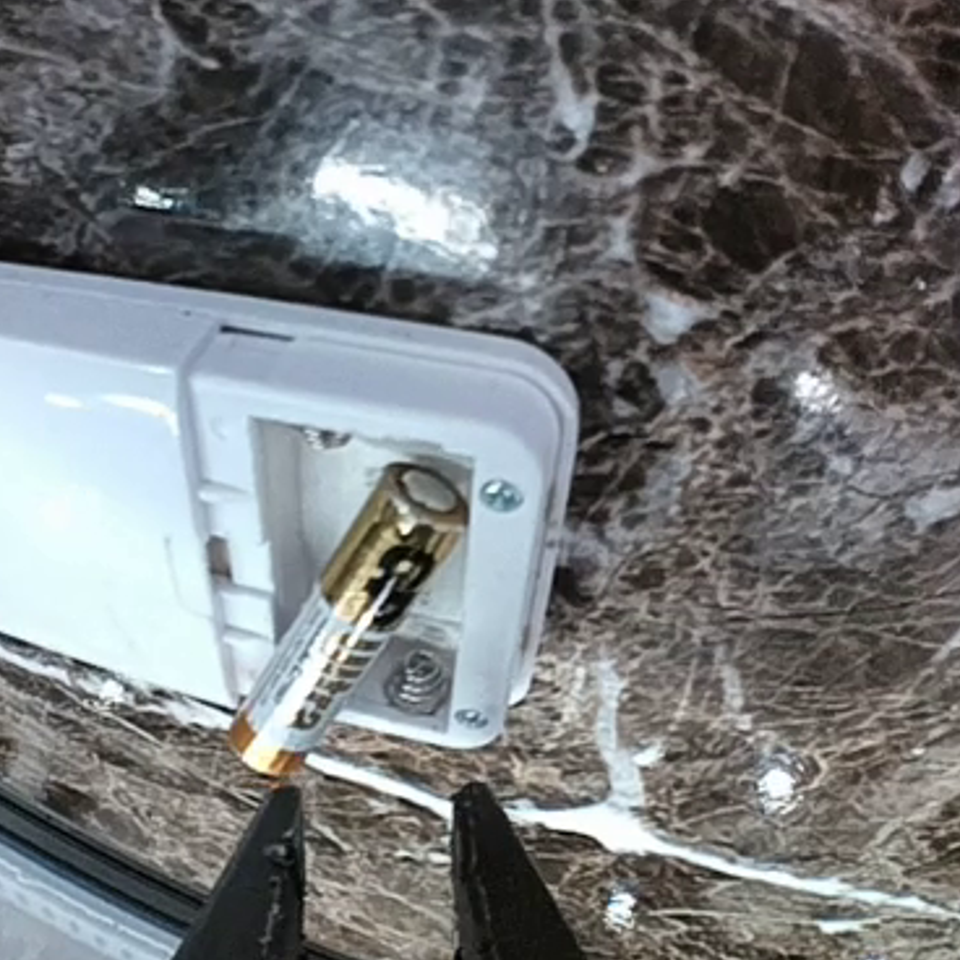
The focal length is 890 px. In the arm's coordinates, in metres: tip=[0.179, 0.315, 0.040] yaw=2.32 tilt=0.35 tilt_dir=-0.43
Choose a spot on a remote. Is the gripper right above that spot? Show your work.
Remote: at (9, 470)
Spot straight below the gripper: (410, 734)
Gap right in the image ≈ -0.046 m
Gap up in the image ≈ 0.032 m
Image right, in the arm's axes = (cos(yaw), sin(yaw)) = (cos(2.32), sin(2.32)) = (-0.681, 0.732)
Image up, in the arm's axes = (-sin(yaw), cos(yaw)) = (-0.732, -0.681)
Move = gap right × image right + gap up × image up = -0.046 × (-0.681, 0.732) + 0.032 × (-0.732, -0.681) = (0.008, -0.055) m
New position = tip + move = (0.179, 0.315) + (0.008, -0.055) = (0.187, 0.260) m
Length of the move = √(0.008² + (-0.055)²) = 0.056 m
Lined up (within 0.02 m)? 0.056 ≥ 0.02, so no
